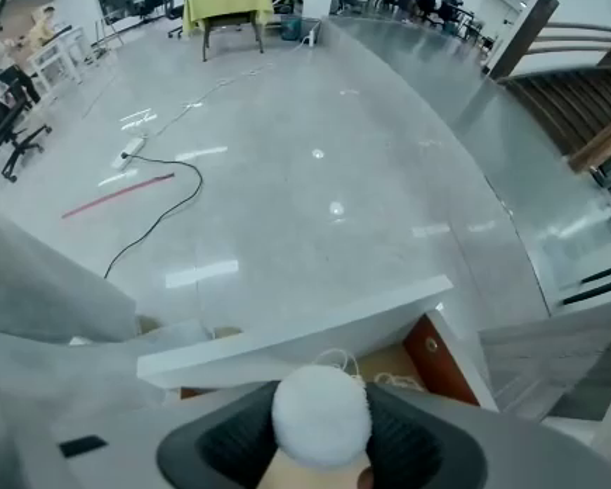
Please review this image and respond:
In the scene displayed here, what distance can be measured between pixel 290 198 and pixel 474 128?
3.393 feet

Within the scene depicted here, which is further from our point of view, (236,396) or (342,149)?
(342,149)

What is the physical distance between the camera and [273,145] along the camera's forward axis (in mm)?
1039

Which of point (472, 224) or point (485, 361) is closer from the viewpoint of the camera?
point (485, 361)

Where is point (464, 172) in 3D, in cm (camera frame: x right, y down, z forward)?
(66.9, -33.8, 76.3)

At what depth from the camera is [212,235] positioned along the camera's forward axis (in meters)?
0.81

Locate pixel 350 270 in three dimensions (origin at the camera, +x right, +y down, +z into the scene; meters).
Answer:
(0.166, 0.094, 0.762)

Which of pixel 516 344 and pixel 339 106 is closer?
pixel 516 344

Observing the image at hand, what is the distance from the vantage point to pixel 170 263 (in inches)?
29.51

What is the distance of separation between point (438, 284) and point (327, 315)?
0.07 meters

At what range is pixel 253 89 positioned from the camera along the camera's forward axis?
4.293ft

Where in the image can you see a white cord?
(402, 382)

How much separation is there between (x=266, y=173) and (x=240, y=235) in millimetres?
324

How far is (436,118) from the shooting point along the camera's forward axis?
0.86 meters

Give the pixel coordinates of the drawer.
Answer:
[302,337]

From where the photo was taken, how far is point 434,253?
81.4 cm

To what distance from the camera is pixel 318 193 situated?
912 millimetres

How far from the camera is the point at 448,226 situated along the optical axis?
2.896 ft

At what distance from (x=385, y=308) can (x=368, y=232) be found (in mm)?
767
